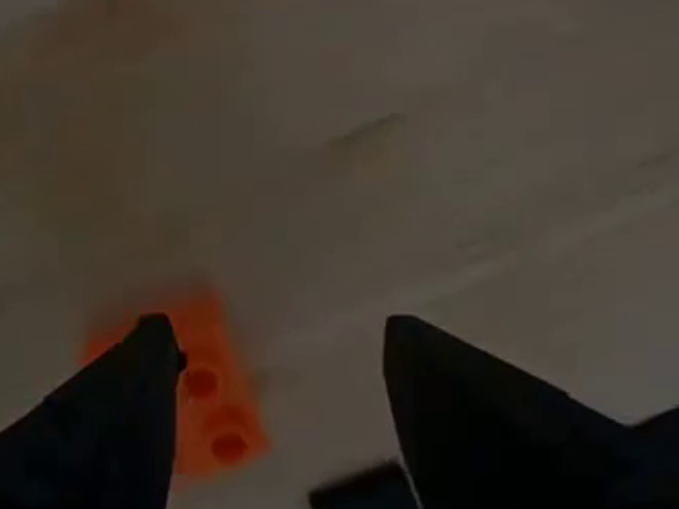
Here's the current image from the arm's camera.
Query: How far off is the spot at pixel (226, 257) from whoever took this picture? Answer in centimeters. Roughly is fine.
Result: That's 15 cm.
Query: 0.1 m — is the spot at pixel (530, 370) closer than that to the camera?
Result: no
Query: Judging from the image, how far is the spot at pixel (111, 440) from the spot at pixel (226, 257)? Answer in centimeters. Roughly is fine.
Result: About 9 cm, straight-line.
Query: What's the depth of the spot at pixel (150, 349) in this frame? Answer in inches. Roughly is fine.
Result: It's about 3 in away.
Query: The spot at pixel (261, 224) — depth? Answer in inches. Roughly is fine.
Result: Estimated at 6 in.
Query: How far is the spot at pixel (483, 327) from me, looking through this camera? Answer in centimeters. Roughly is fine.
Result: Around 17 cm.
